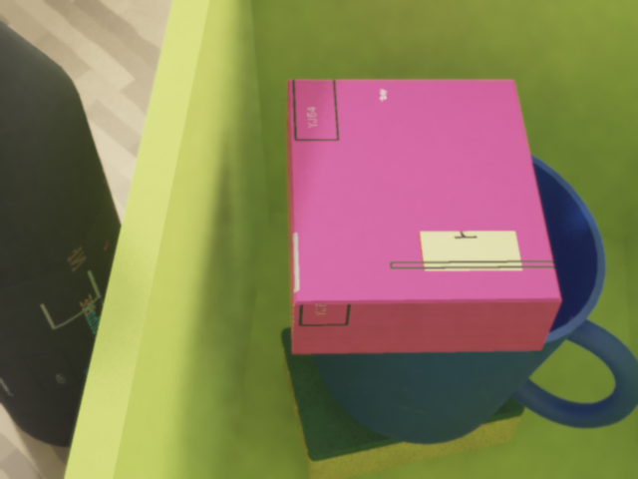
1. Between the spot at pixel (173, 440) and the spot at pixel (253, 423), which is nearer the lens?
The spot at pixel (173, 440).
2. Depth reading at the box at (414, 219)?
Around 316 mm.
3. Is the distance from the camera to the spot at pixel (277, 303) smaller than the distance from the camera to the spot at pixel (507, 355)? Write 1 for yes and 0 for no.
0
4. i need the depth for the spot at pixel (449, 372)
Around 358 mm.
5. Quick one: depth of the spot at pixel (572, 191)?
Around 381 mm.
